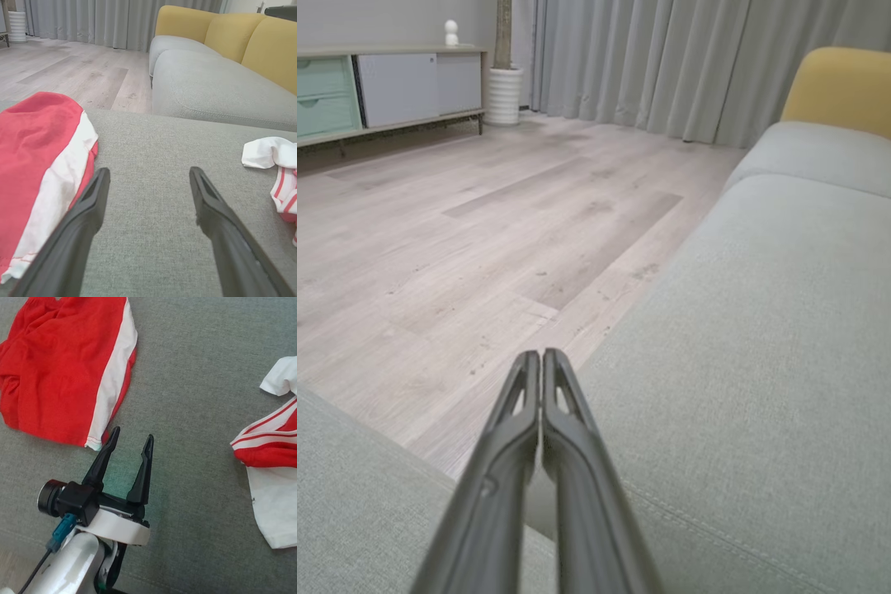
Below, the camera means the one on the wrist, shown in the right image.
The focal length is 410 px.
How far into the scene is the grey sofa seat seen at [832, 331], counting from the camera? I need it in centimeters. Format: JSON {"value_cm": 50.0}
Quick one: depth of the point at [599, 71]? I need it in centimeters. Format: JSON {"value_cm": 327.2}
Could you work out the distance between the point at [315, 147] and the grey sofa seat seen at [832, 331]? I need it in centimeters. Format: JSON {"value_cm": 248.6}
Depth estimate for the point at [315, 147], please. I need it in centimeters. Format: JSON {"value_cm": 203.4}
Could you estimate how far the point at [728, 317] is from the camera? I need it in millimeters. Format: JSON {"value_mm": 504}
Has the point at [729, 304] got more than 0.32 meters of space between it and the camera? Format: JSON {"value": true}
